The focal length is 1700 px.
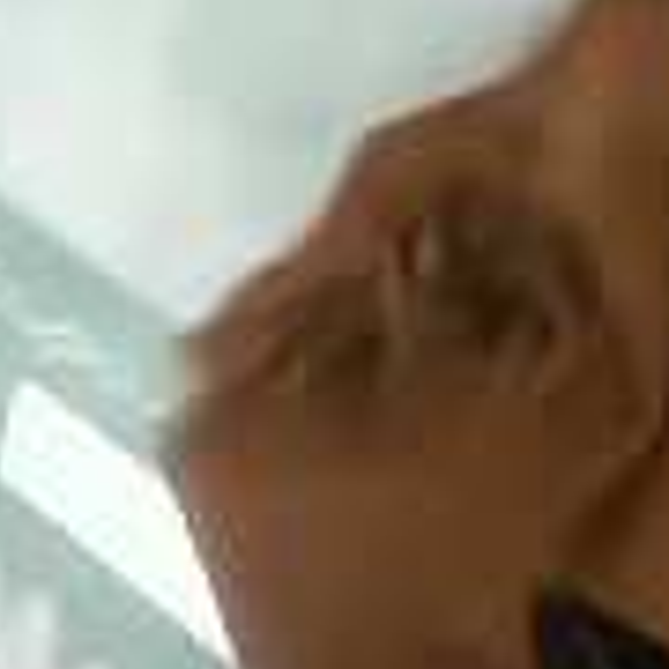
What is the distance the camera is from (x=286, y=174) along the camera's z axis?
298mm

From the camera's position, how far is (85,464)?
34.9 centimetres

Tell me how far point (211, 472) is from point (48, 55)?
91 millimetres

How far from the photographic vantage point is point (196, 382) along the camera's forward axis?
1.055 feet

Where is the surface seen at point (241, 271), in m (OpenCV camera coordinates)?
(-0.017, -0.012, 0.310)

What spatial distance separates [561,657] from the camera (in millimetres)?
188

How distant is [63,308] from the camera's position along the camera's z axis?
347 millimetres

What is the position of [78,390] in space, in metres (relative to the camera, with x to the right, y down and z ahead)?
(-0.053, 0.012, 0.348)

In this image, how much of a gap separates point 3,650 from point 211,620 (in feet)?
0.23

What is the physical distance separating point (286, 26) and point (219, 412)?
0.07 metres

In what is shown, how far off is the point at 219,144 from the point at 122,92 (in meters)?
0.03

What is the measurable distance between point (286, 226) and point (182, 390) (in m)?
0.04

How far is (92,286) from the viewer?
0.34 metres

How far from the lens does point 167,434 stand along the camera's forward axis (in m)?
0.33

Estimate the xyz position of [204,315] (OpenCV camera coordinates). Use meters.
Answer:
(-0.024, -0.003, 0.318)

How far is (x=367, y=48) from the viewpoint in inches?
11.08

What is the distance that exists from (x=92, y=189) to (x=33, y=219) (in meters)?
0.02

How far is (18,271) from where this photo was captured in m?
0.35
